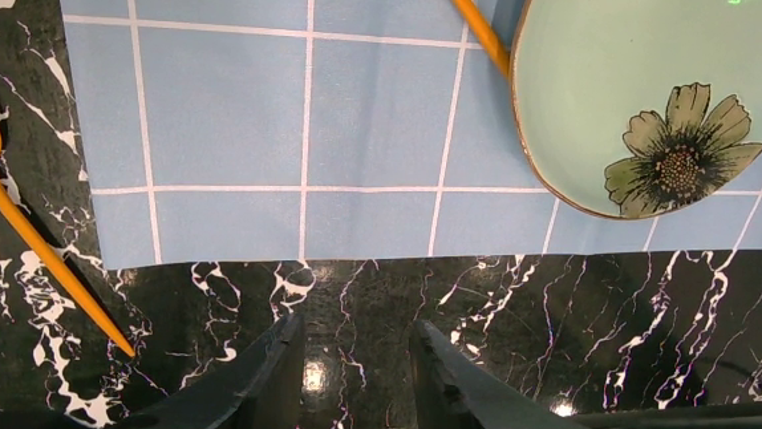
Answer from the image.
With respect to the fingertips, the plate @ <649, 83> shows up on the right side of the frame.
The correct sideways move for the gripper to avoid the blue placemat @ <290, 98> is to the right.
